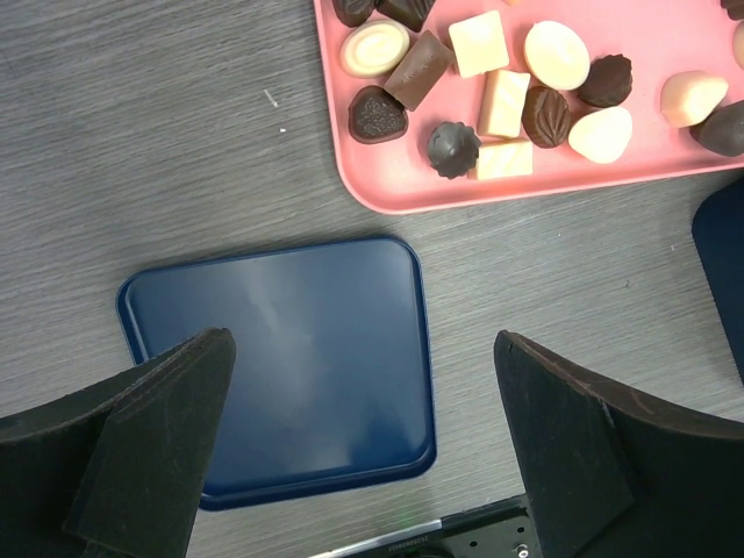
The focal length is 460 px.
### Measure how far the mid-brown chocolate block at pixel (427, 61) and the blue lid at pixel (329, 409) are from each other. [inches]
Roughly 9.0 in

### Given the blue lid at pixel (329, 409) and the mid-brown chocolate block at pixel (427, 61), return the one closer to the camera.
The mid-brown chocolate block

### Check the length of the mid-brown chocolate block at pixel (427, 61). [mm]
Roughly 35 mm

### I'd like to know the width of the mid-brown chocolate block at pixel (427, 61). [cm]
Roughly 2.1 cm

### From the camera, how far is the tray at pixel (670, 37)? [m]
Roughly 0.257 m

